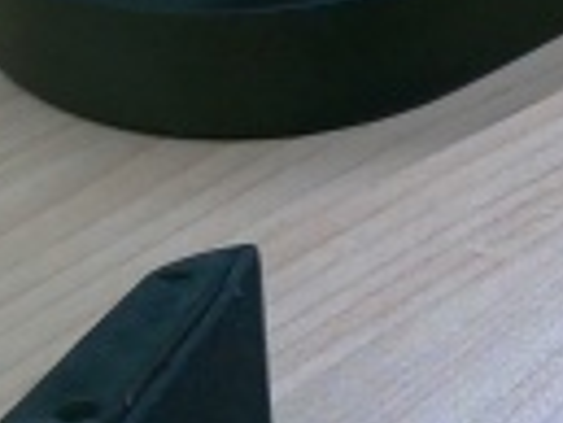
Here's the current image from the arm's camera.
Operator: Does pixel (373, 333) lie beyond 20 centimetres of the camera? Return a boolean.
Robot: False
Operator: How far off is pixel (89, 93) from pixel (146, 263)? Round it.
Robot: 4 centimetres.
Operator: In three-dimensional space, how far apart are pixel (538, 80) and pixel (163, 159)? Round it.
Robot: 8 centimetres.
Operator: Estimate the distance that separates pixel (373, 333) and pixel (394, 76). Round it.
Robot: 6 centimetres.
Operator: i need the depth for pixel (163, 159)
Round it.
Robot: 20 centimetres.
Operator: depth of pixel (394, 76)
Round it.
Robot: 20 centimetres.
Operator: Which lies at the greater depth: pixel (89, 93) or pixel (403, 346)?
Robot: Pixel (89, 93).
